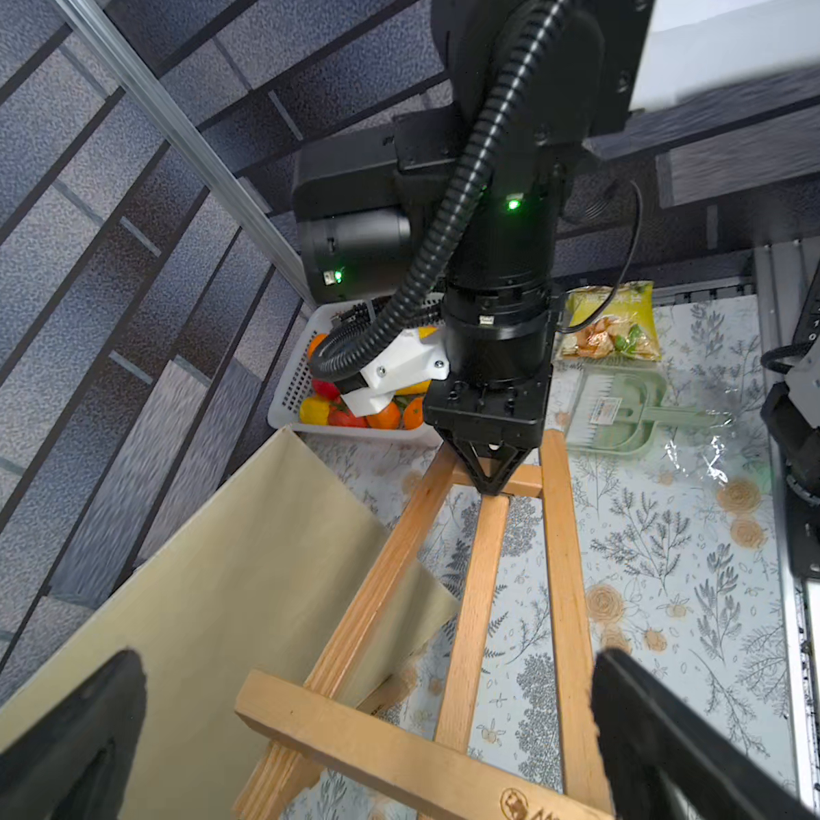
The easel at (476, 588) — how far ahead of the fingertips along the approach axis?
16.0 centimetres
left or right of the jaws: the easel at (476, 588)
Right
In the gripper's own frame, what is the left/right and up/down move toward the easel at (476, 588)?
7.5 centimetres to the right, 15.2 centimetres down
